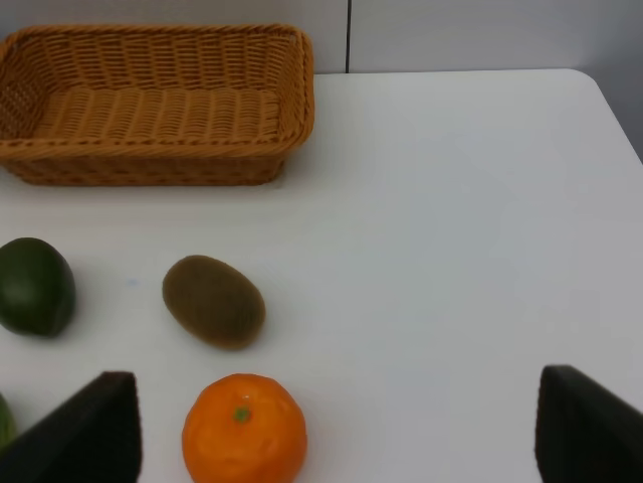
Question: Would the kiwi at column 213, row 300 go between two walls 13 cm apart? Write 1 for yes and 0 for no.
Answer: 1

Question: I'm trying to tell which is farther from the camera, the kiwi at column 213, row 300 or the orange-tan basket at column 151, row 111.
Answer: orange-tan basket

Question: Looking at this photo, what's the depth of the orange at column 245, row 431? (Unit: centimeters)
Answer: 34

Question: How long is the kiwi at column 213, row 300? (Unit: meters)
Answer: 0.08

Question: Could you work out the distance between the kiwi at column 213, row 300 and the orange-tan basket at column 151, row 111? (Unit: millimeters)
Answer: 282

